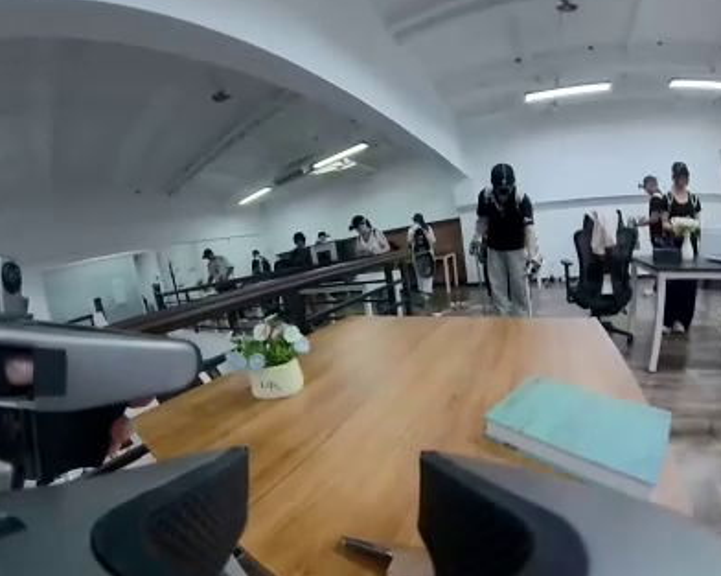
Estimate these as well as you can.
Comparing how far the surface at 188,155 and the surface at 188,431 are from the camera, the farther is the surface at 188,155.
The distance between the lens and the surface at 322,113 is 4.09 meters.
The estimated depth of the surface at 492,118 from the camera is 4.64 meters.
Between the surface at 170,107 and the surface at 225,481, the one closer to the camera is the surface at 225,481.
